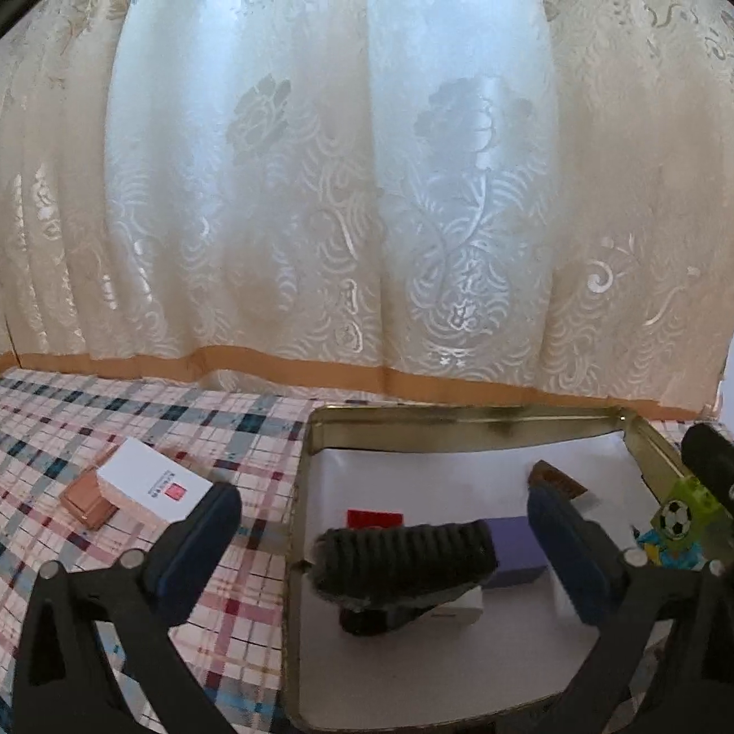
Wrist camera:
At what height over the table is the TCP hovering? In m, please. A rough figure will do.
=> 0.09 m
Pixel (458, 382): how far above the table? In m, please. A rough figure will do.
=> 0.03 m
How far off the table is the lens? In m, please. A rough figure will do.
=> 0.18 m
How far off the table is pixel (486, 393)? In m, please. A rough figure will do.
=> 0.02 m
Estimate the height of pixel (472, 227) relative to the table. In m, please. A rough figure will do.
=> 0.17 m
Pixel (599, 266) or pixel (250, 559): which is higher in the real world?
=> pixel (599, 266)
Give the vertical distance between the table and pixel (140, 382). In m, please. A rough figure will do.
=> 0.00 m
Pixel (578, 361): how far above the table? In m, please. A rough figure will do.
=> 0.06 m
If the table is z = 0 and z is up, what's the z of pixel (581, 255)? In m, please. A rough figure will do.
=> 0.17 m
